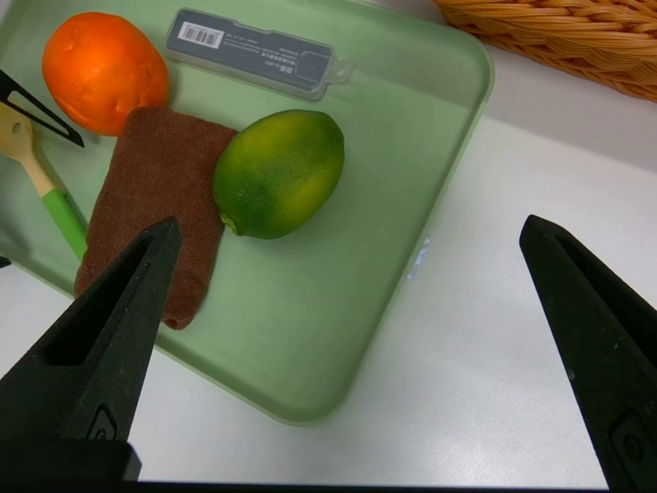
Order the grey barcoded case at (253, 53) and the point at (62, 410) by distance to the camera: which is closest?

the point at (62, 410)

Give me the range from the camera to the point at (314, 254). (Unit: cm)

around 28.9 centimetres

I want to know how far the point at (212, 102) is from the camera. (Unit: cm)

around 32.1 centimetres

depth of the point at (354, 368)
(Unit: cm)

around 27.3 centimetres

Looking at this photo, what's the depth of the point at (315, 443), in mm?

around 270 millimetres

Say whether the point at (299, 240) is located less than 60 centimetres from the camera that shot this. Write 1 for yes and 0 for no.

1

